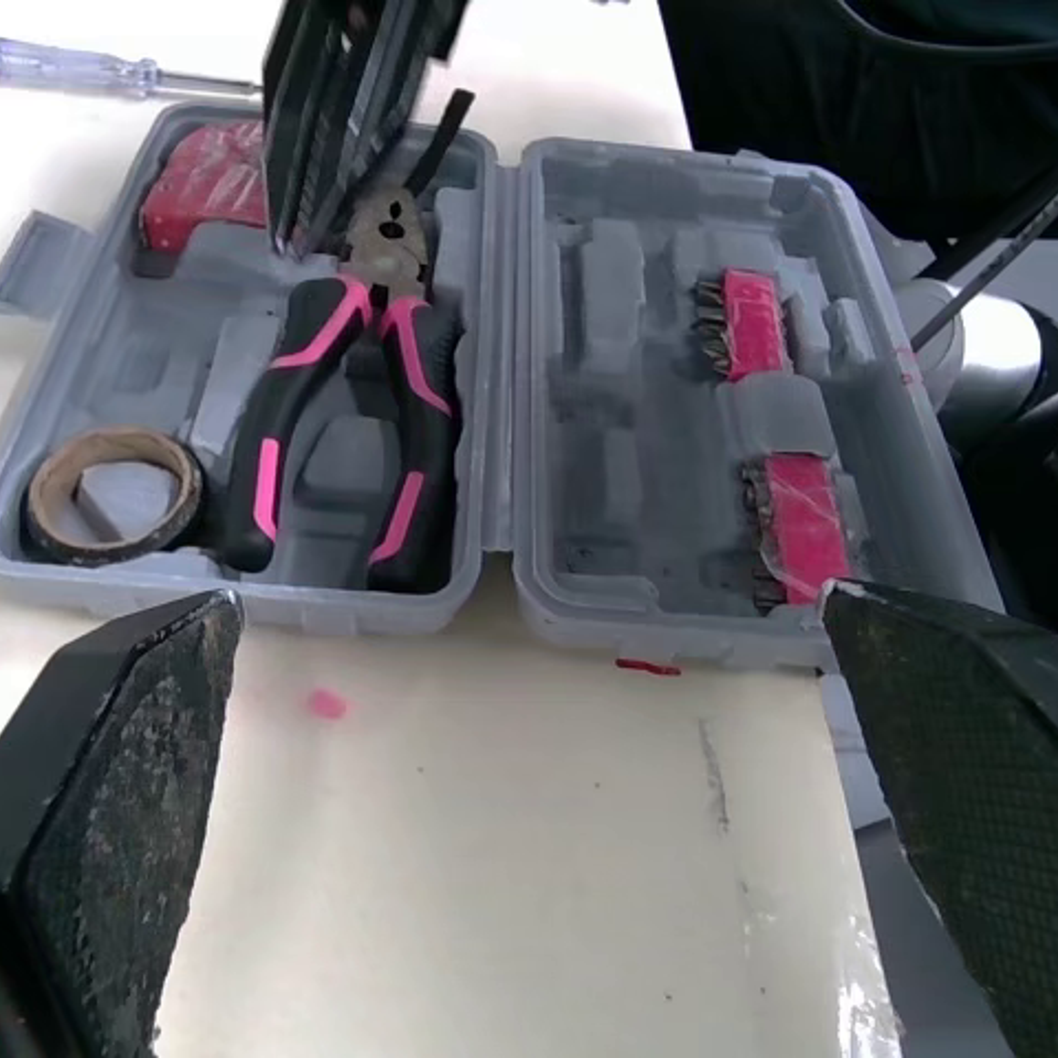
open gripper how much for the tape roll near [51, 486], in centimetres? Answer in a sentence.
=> Side to side, the width of the tape roll near [51, 486] is about 4.2 cm.
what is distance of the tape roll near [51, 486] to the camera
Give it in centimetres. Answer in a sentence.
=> Measured from the camera, the tape roll near [51, 486] is 21.6 cm away.
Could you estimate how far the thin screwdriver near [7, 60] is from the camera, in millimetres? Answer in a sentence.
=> The distance between the lens and the thin screwdriver near [7, 60] is 330 mm.
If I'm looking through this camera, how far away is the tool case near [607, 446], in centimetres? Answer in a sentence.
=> The camera is separated from the tool case near [607, 446] by 24.5 cm.
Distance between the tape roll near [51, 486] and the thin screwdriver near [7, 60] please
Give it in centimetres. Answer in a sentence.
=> The estimated distance from the thin screwdriver near [7, 60] to the tape roll near [51, 486] is 22.1 cm.
